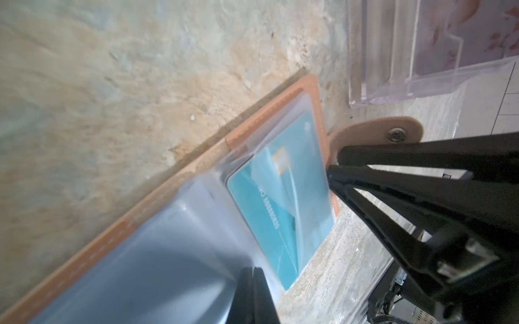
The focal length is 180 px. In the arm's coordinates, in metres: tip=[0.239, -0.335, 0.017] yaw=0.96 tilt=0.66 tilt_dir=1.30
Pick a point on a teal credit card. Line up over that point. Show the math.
Teal credit card: at (278, 187)
Spot straight below the gripper: (245, 266)
Gap right in the image ≈ 0.019 m
Gap up in the image ≈ 0.040 m
Image right, in the arm's axes = (cos(yaw), sin(yaw)) = (cos(0.96), sin(0.96)) = (0.574, 0.819)
Image up, in the arm's axes = (-sin(yaw), cos(yaw)) = (-0.819, 0.574)
Move = gap right × image right + gap up × image up = 0.019 × (0.574, 0.819) + 0.040 × (-0.819, 0.574) = (-0.022, 0.039) m
Goal = tip + move = (0.239, -0.335) + (-0.022, 0.039) = (0.217, -0.296) m
Distance to move = √((-0.022)² + 0.039²) = 0.045 m
Lined up before moving (within 0.02 m)? 0.045 ≥ 0.02, so no
